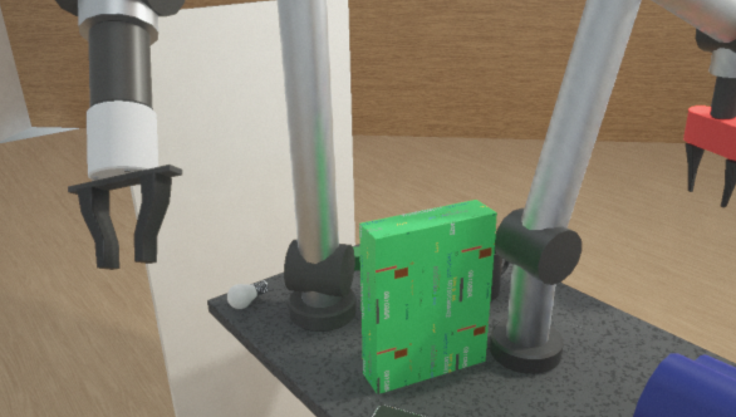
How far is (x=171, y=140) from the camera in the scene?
4.430ft

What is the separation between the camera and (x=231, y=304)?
3.698ft

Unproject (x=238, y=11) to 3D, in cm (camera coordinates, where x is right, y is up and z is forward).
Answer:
(-27.9, 42.0, 135.8)

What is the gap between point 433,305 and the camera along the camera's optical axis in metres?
0.91

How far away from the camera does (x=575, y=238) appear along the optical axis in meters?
0.90

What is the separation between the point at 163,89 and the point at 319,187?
51.8 cm

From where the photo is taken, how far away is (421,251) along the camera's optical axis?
2.818ft

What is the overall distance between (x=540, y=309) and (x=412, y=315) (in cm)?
20.0

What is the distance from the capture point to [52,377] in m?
2.17

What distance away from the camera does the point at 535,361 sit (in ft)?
3.12

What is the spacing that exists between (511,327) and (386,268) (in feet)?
0.85

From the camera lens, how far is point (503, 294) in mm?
1177

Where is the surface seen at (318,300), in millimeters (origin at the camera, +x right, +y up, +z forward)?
(-85, -160, 1076)
